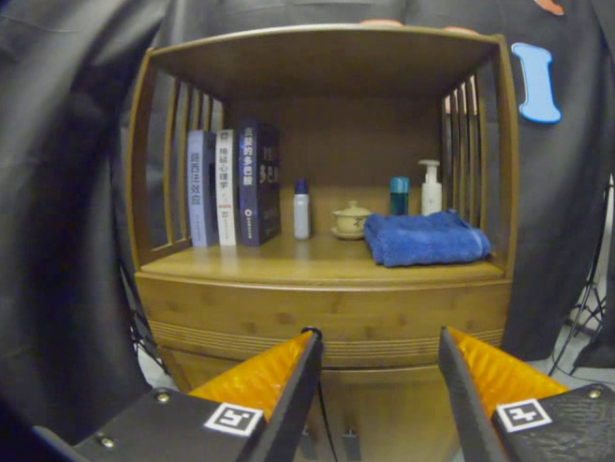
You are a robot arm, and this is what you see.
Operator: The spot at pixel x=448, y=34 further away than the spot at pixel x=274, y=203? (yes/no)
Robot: no
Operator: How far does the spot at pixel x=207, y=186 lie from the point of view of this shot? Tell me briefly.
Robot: Depth: 58.1 centimeters.
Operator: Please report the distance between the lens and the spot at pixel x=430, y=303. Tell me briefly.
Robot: Estimated at 35.3 centimeters.
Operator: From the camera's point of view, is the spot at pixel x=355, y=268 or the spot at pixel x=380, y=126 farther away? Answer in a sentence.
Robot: The spot at pixel x=380, y=126 is more distant.
